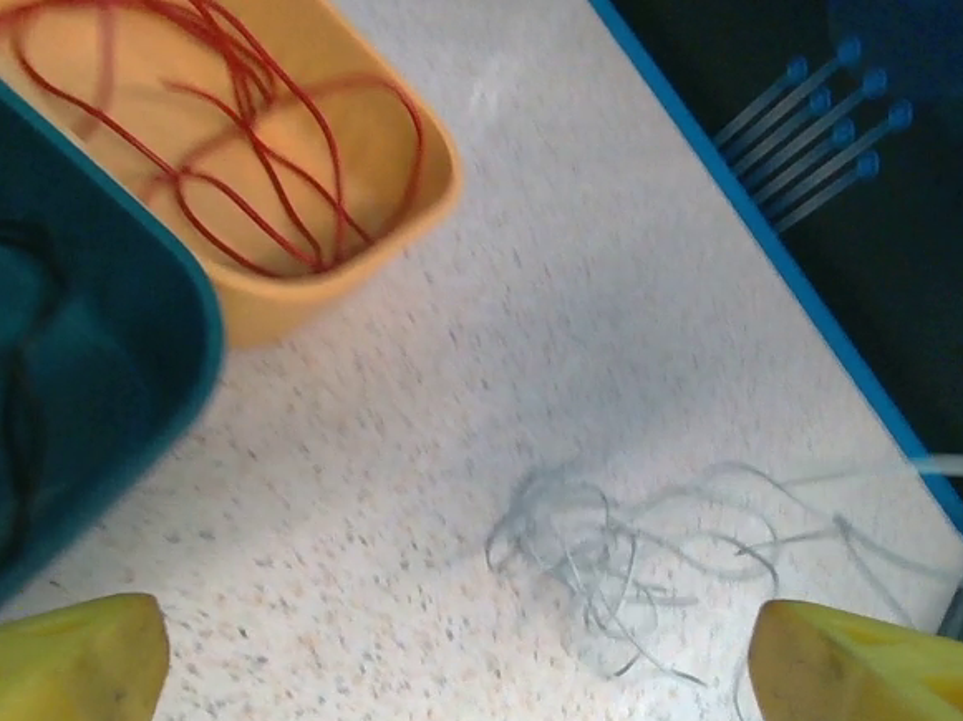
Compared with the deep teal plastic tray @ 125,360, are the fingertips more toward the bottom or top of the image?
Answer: bottom
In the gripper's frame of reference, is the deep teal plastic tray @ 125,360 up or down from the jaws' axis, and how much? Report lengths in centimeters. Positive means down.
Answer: 2.5
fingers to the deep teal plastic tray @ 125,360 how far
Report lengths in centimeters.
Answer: 20.0
